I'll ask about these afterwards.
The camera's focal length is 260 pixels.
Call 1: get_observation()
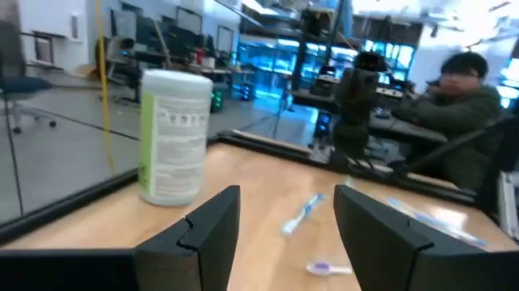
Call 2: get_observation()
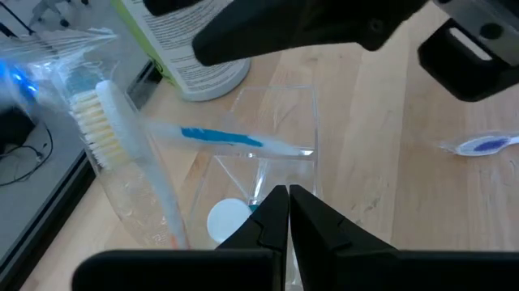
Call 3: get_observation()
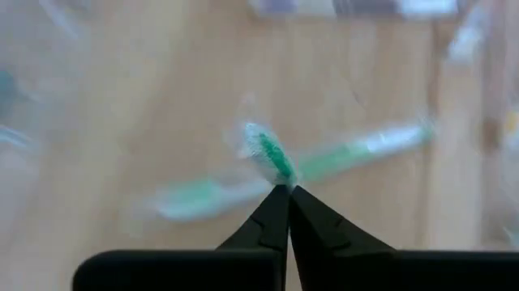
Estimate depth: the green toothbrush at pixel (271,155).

0.5 ft

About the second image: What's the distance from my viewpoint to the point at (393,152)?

0.7 ft

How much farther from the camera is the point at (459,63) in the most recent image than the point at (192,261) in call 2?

0.6 ft

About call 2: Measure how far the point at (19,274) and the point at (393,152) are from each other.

1.2 ft

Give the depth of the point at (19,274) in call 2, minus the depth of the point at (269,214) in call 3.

0.5 ft

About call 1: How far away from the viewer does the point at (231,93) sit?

18.7 ft

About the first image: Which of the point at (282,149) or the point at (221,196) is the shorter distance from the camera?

the point at (221,196)

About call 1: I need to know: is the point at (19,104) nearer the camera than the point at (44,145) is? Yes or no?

no

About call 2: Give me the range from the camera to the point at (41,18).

9.0 ft

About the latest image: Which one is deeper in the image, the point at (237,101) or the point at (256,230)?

the point at (237,101)

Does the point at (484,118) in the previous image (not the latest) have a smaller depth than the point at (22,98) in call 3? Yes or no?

no

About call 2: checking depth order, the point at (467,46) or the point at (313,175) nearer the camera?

the point at (467,46)

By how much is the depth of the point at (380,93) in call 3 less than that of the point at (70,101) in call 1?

13.3 ft

